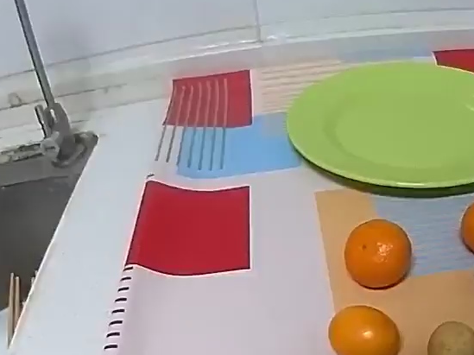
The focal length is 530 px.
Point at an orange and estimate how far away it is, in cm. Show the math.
Position in the image: (376, 247)
Edge pixels: (377, 218), (377, 288)
Apparent span = 288 - 218 = 70 px
True span ~ 4.1 cm
Distance from the camera = focal length * true span / apparent span = 530 * 4.1 / 70 = 31.0 cm
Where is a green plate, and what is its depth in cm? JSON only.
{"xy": [425, 126], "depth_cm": 45.8}
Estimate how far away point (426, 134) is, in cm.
44.9
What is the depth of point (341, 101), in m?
0.491
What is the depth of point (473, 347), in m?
0.256
